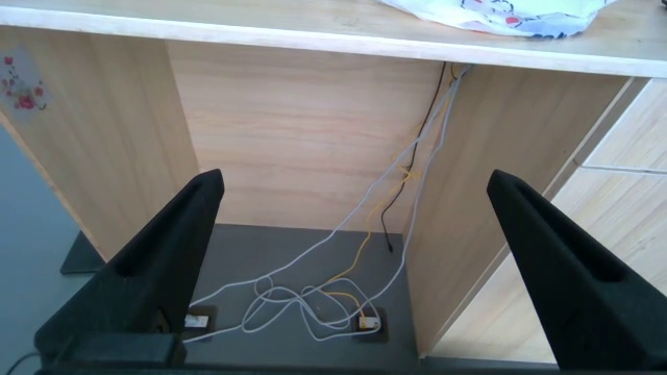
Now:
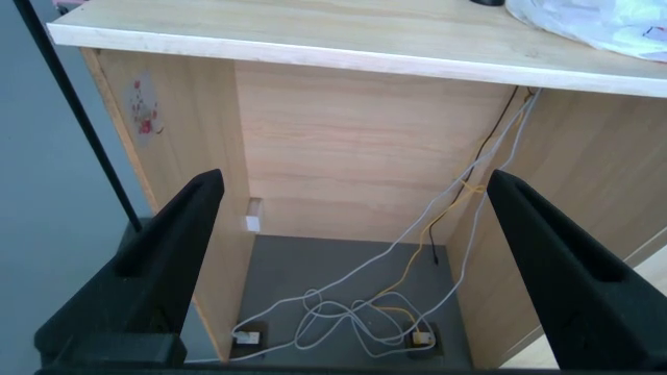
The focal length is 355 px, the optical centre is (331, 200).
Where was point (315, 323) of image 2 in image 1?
[263, 308]
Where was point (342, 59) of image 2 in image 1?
[161, 29]
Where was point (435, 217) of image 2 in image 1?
[385, 205]
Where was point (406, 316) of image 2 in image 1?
[353, 301]
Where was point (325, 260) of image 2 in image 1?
[279, 248]
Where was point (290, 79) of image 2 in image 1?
[222, 67]
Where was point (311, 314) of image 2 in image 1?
[260, 299]
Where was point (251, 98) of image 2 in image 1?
[188, 86]
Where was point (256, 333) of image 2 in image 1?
[205, 317]
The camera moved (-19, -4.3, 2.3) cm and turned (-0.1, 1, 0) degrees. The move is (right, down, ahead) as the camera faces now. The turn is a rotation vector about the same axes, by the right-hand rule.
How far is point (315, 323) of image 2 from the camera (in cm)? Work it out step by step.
Same point in image 1: (263, 308)
Lens distortion: small
Corrected for the turn = (263, 308) rotated by (0.1, -1, 0) degrees = (257, 308)
Shift in x = 257 - 315 = -58 px
Pixels from centre = 257 - 331 = -74 px
Depth = (focal length × move right - pixels from centre × move ahead) / shift = (355 × (-19) - (-74) × 2.3) / (-58) = (-6745 - (-170.2)) / (-58) = -6574.8 / (-58) = 113.4 cm
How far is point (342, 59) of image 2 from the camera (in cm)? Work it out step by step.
Same point in image 1: (161, 29)
Lens distortion: small
Corrected for the turn = (161, 29) rotated by (0.1, -1, 0) degrees = (153, 27)
Shift in x = 153 - 342 = -189 px
Pixels from centre = 153 - 331 = -178 px
Depth = (focal length × move right - pixels from centre × move ahead) / shift = (355 × (-19) - (-178) × 2.3) / (-189) = (-6745 - (-409.4)) / (-189) = -6335.6 / (-189) = 33.5 cm
